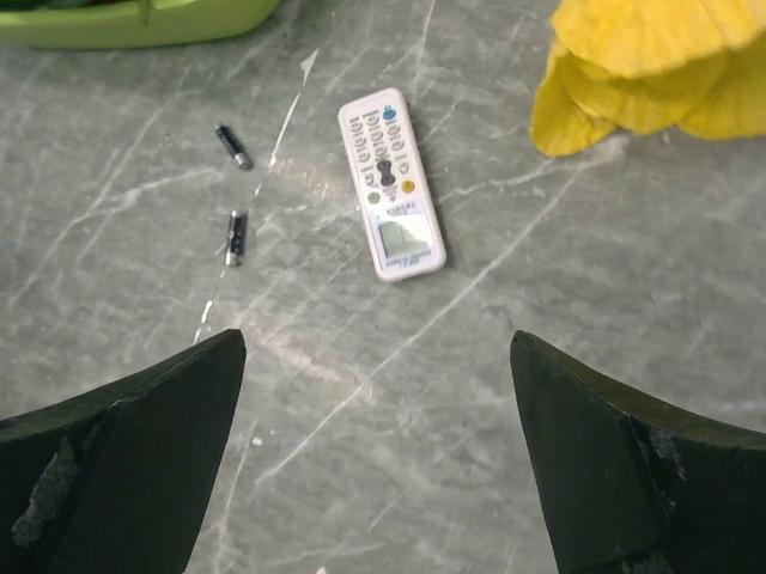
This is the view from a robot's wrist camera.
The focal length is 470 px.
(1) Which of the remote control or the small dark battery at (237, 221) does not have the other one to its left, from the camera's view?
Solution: the small dark battery
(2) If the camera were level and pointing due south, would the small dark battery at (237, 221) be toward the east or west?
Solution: east
